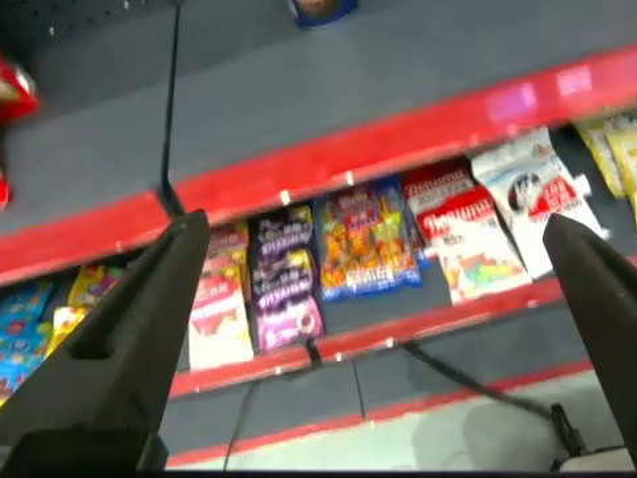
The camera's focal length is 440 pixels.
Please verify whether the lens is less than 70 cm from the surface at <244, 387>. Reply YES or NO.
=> NO.
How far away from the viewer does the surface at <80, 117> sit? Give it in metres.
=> 0.457
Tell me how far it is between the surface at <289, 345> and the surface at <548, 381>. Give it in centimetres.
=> 67.4
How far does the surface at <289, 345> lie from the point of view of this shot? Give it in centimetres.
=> 68.8
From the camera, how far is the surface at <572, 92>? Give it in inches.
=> 12.5
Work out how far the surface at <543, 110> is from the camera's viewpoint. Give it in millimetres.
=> 324
